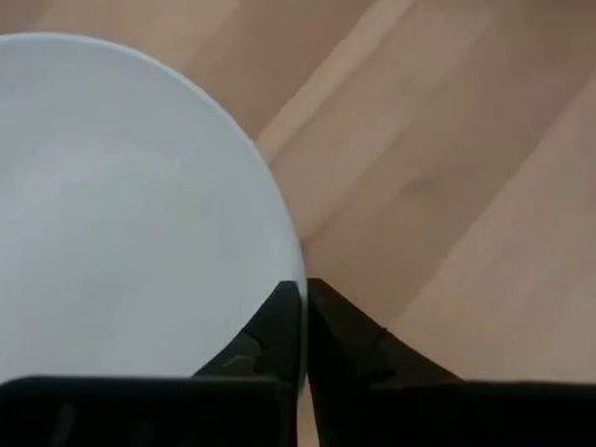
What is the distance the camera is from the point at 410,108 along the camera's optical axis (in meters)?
0.178

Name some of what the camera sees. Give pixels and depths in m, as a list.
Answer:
- white bowl [61, 224]: 0.141 m

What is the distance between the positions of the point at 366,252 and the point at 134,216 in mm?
93

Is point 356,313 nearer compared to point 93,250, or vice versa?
point 356,313

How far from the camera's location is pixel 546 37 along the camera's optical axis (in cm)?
18.7

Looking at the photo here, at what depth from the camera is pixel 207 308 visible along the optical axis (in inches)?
5.64

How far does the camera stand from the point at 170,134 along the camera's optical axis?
129 mm

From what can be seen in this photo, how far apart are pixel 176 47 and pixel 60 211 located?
88 mm

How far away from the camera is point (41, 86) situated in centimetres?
11.9

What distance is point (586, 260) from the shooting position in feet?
0.573

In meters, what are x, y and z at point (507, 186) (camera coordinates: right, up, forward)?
(0.087, 0.015, 0.177)

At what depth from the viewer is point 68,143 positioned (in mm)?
133

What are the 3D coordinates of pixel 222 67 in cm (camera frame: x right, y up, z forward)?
(-3.3, 6.8, 17.5)

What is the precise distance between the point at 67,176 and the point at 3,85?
0.115 feet

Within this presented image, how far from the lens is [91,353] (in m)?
0.143

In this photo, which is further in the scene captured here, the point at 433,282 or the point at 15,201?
the point at 433,282

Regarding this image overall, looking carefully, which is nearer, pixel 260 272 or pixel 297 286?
pixel 297 286
